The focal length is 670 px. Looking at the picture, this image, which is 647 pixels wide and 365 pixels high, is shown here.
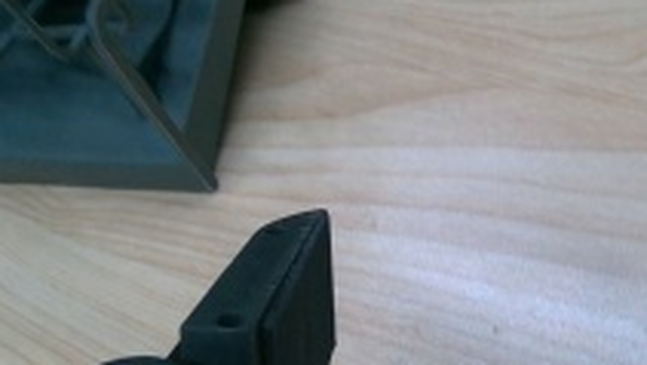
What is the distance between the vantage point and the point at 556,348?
0.137m

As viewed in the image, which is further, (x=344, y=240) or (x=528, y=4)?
(x=528, y=4)

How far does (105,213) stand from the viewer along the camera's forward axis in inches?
8.60

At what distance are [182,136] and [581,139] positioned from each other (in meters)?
0.109

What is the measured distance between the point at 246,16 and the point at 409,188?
0.110 meters

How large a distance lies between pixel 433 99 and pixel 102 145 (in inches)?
3.92

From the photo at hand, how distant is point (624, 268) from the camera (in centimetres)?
14.2

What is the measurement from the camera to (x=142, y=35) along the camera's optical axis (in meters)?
0.213

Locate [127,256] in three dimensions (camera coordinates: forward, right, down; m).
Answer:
(0.204, -0.055, 0.022)

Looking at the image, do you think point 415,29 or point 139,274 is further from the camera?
point 415,29

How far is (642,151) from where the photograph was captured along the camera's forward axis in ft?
0.522

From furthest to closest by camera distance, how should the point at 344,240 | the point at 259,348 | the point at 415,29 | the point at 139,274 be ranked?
the point at 415,29 → the point at 139,274 → the point at 344,240 → the point at 259,348

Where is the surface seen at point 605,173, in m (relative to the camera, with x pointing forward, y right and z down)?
(0.159, 0.071, -0.003)

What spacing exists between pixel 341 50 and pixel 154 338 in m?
0.107

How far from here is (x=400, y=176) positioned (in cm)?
18.4

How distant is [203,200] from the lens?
20.6 cm

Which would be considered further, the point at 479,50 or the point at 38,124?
the point at 38,124

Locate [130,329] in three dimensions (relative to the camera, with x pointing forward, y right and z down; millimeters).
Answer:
(186, -50, 39)

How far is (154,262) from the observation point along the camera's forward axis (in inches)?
7.80

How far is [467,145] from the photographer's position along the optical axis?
0.181 m

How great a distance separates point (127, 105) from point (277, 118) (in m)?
0.044

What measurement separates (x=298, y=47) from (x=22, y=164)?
9.4 cm

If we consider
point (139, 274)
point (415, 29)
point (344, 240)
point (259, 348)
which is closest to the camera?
point (259, 348)
